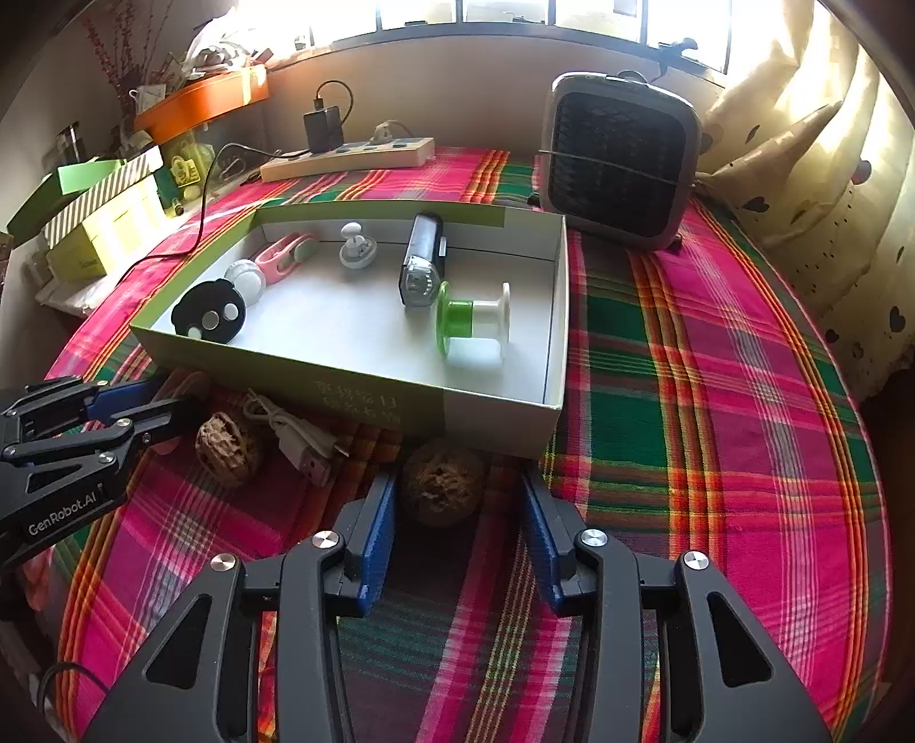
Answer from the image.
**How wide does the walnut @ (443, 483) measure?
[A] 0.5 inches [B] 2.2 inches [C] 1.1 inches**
C

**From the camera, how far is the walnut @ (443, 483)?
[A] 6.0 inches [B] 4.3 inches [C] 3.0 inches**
B

